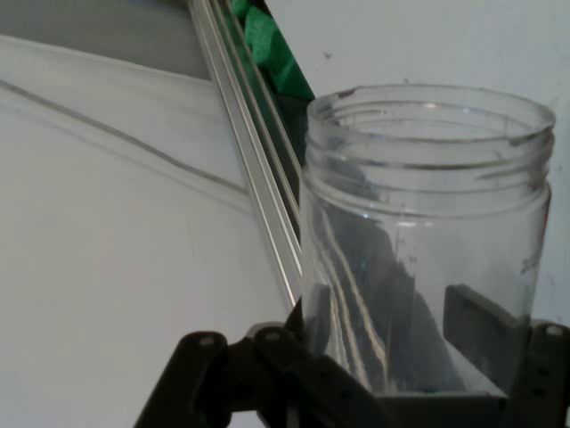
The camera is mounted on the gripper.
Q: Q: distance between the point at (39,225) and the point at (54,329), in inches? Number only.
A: 5.0
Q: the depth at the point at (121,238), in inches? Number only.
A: 23.5
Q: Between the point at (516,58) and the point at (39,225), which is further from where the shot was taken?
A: point at (39,225)
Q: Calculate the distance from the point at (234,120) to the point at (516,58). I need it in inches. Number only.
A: 18.8
